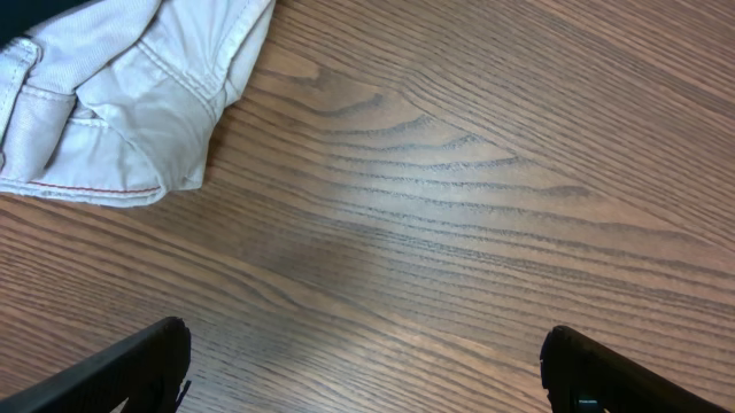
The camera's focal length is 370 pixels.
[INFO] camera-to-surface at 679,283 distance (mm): 251
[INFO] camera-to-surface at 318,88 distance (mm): 218
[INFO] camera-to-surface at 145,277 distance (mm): 212
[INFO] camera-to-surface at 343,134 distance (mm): 221
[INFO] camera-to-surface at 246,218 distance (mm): 217
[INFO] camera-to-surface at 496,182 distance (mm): 233
